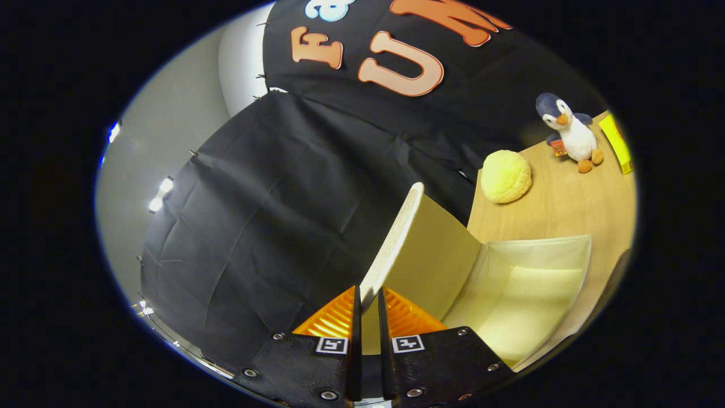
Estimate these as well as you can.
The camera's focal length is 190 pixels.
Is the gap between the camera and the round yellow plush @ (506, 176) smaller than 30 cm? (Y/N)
N
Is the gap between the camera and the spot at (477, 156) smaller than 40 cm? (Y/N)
N
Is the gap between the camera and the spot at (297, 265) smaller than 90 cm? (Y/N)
Y
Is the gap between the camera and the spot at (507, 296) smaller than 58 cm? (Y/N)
Y
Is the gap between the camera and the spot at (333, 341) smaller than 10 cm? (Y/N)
Y
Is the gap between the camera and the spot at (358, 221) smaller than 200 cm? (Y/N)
Y
